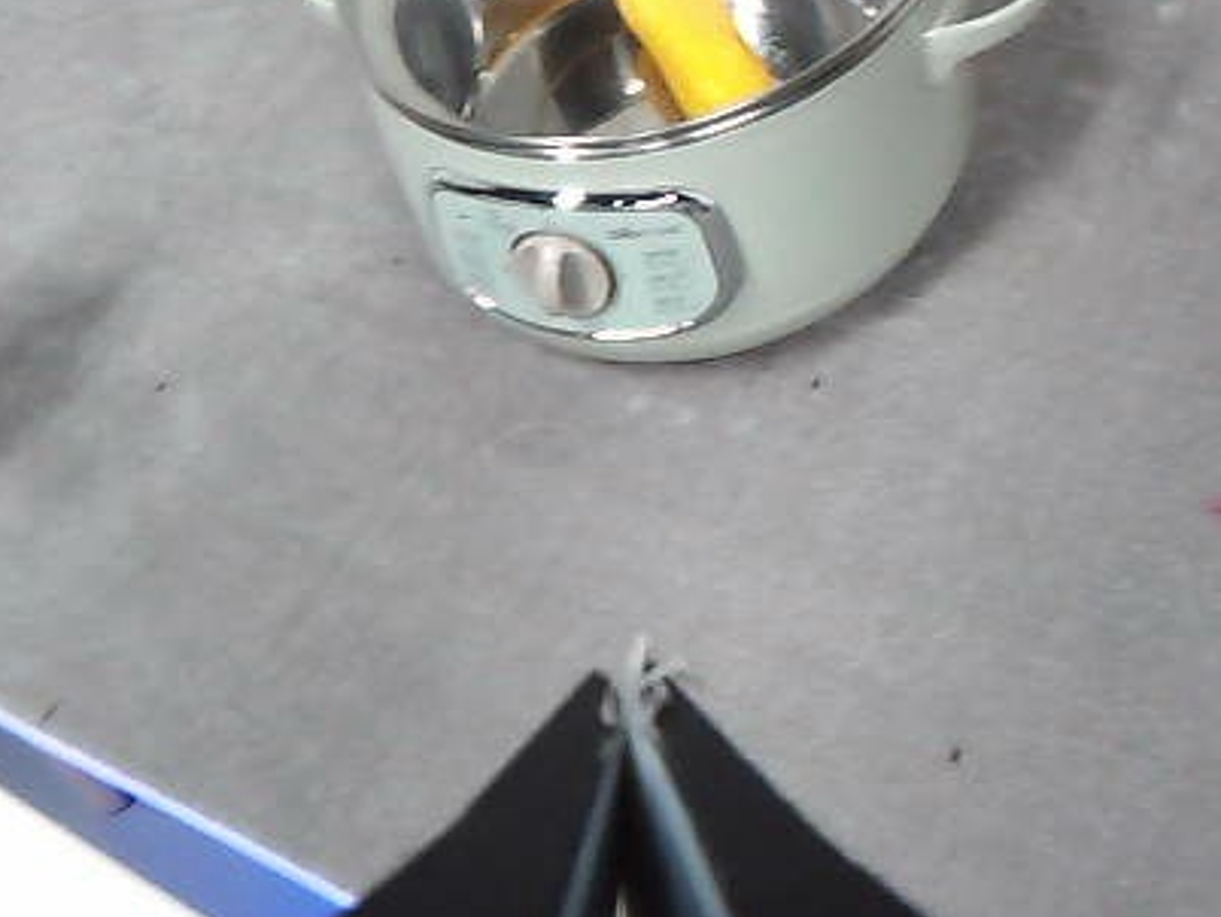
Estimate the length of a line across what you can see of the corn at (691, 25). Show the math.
Physical size ≈ 4.2 cm
Opposite edges: (641, 54), (731, 3)
Apparent size = sqrt((731 - 641)^2 + (54 - 3)^2) = 103 px
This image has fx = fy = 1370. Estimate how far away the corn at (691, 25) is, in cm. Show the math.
Depth = focal length * physical size / apparent size = 1370 * 4.2 / 103 = 55.9 cm
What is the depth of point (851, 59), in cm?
46.2
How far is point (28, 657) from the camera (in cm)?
54.9
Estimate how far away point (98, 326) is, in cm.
64.7
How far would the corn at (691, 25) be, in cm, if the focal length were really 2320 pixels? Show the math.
Depth = focal length * physical size / apparent size = 2320 * 4.2 / 103 = 94.6 cm
